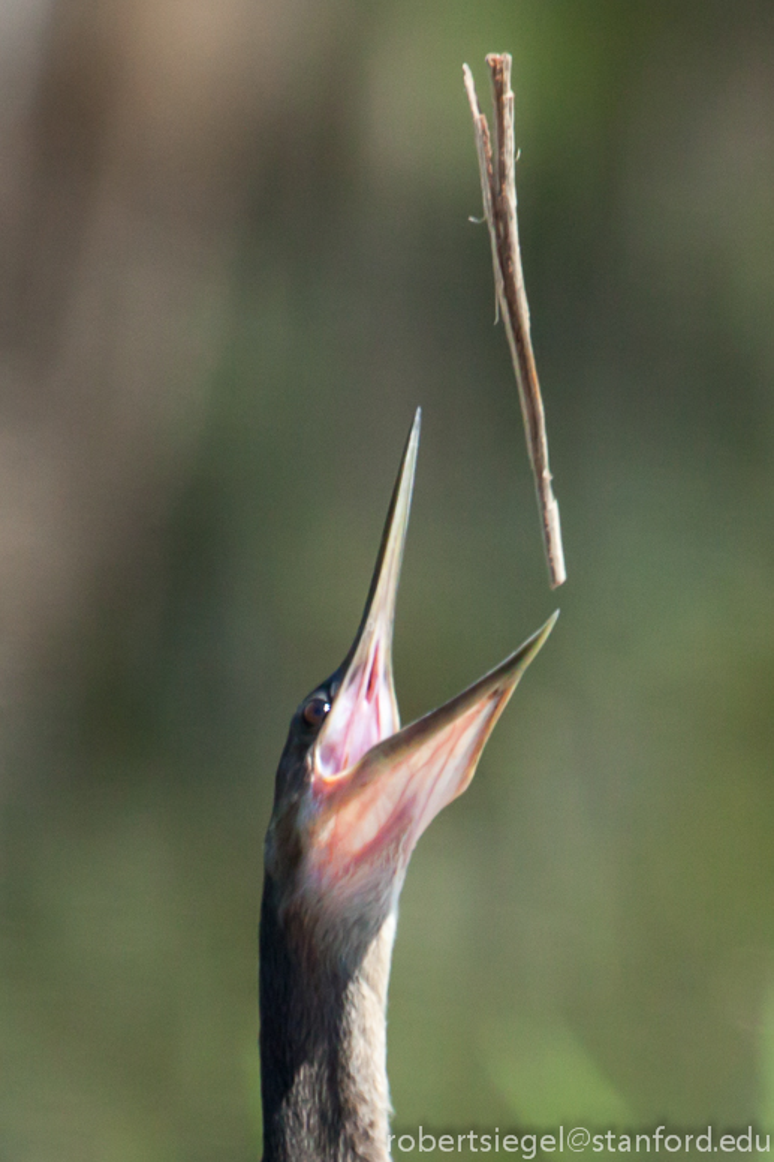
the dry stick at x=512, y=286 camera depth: 0.493 m
